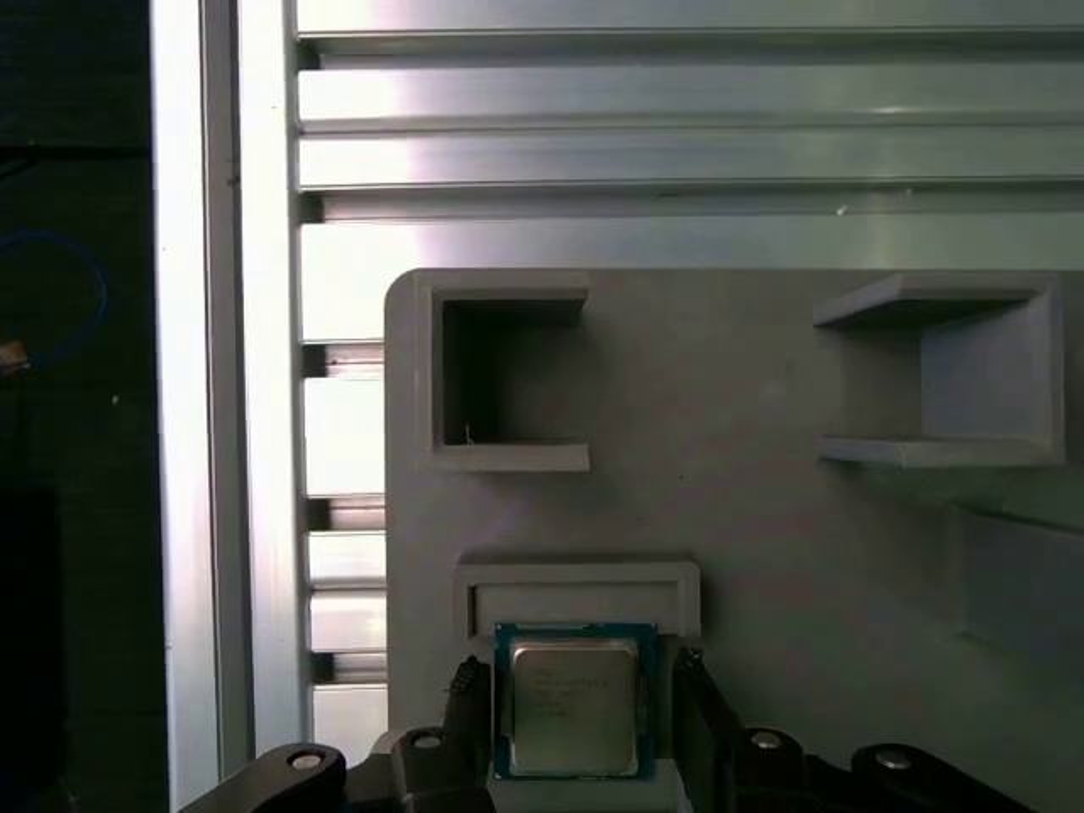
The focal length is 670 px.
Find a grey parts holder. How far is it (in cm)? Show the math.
Position in the image: (988, 331)
Endpoints: (940, 275), (940, 466)
Size in pixels = 466 - 275 = 191 px
Real size ≈ 3.8 cm
Depth = focal length * real size / size in pixels = 670 * 3.8 / 191 = 13.3 cm
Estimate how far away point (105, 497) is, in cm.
101.9
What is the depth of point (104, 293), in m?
1.02
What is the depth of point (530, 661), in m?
0.15
